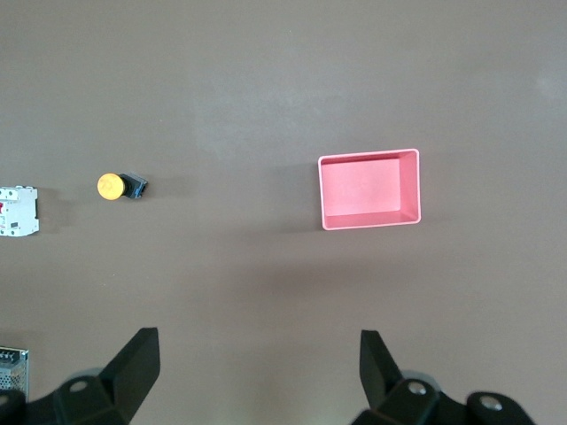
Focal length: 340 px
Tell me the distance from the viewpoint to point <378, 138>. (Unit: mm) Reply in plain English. Looking through the camera, point <378, 138> is about 552 millimetres away.
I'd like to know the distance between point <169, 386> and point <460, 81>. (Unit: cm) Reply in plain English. The distance separating point <169, 386> and point <460, 81> is roughly 72.5 centimetres.
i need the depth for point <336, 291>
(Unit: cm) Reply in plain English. Point <336, 291> appears at a camera distance of 59.3 centimetres.
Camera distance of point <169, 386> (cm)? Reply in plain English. From where the picture was taken, point <169, 386> is about 62.8 centimetres away.
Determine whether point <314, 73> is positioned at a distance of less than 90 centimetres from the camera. yes
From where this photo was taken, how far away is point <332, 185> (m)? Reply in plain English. Point <332, 185> sits 0.564 metres from the camera.
